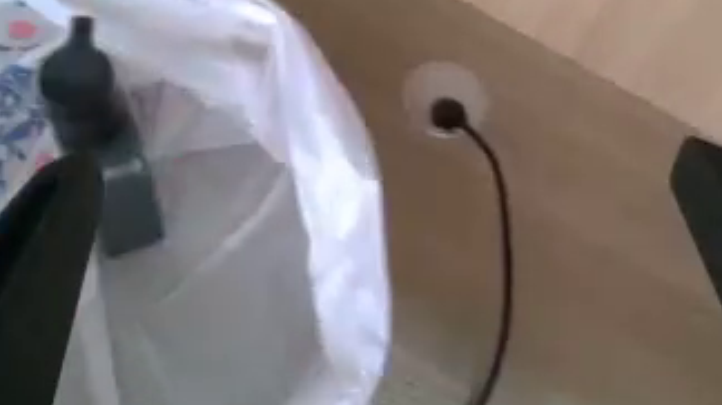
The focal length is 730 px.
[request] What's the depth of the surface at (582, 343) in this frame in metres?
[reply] 0.430
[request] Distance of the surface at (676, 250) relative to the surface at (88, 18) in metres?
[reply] 0.370
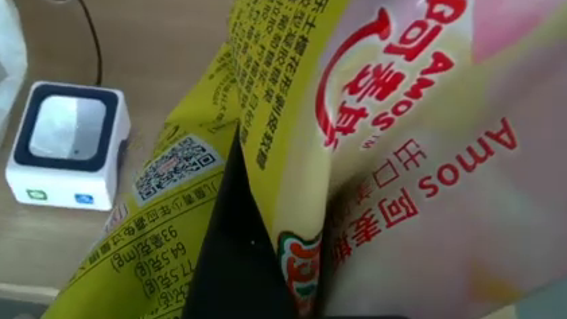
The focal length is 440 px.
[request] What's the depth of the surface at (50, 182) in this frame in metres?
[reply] 0.391
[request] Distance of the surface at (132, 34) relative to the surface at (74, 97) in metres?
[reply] 0.175
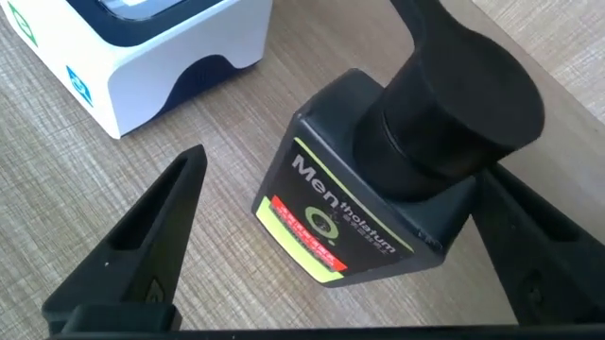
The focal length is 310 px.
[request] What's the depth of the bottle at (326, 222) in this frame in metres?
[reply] 0.113
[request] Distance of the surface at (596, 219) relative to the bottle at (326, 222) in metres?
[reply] 0.282
